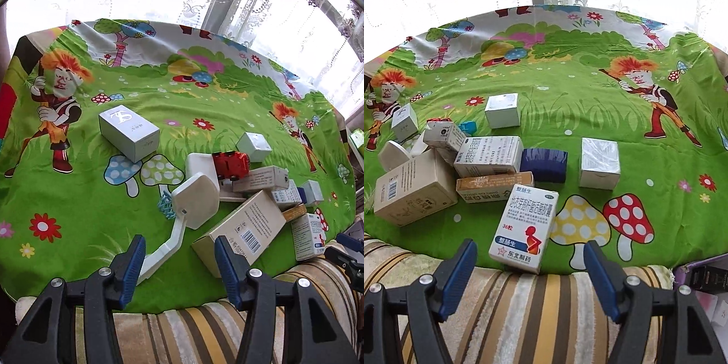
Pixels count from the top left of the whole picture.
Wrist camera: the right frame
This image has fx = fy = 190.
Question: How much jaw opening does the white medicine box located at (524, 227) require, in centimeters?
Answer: ~4.2 cm

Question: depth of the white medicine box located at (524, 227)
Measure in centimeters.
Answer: ~14.9 cm

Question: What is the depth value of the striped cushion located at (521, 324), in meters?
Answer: ~0.096 m

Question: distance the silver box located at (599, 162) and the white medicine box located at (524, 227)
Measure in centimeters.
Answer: ~9.5 cm

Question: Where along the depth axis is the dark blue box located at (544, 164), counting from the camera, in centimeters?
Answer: ~19.6 cm

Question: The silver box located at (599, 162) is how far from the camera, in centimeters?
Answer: ~17.7 cm

